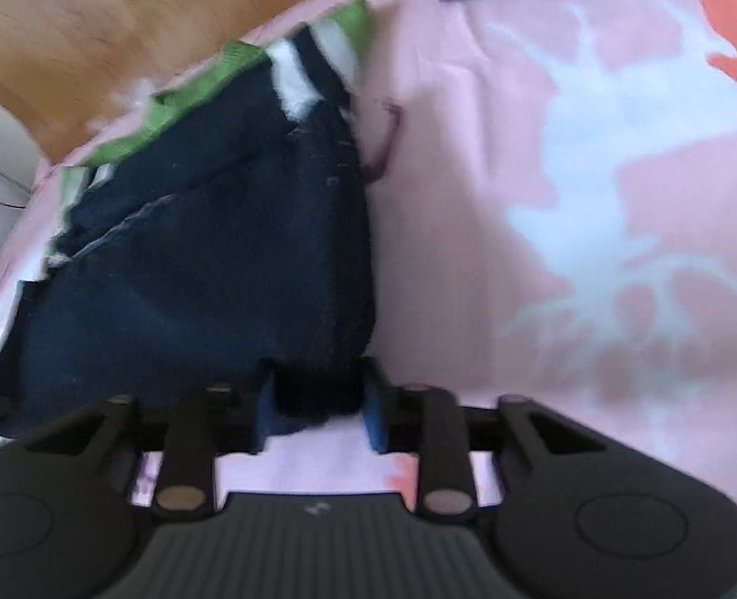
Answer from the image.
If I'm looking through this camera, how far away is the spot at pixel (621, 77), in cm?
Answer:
17.7 cm.
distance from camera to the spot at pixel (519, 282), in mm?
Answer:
164 mm.
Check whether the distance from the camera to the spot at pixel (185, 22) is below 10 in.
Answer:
No.
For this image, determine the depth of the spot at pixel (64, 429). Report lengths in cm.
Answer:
7.0 cm.
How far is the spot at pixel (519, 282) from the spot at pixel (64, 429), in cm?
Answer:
15.0 cm.
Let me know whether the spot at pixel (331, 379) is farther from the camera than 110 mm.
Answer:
Yes.
